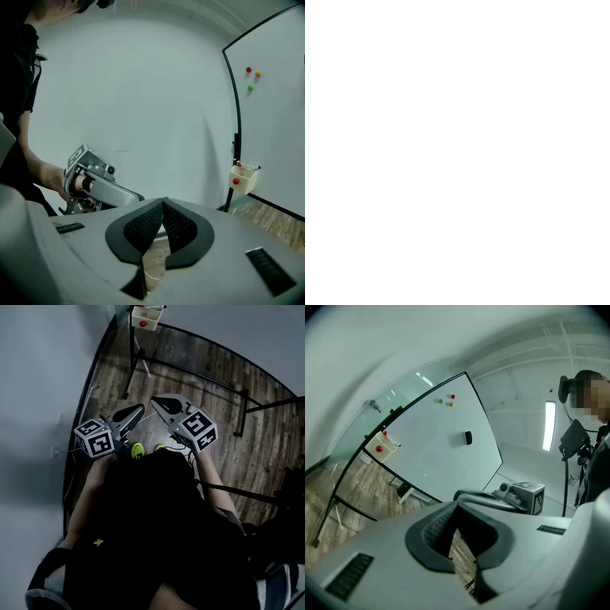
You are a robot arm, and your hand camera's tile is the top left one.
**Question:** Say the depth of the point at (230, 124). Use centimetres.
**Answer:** 85.3cm

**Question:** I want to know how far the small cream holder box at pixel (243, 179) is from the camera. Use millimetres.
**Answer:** 258mm

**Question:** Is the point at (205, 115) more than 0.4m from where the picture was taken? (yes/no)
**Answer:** yes

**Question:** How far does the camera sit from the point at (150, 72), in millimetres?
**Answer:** 619mm

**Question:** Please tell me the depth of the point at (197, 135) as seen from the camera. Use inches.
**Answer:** 30.4in

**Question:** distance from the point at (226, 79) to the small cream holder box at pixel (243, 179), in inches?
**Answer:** 54.2in

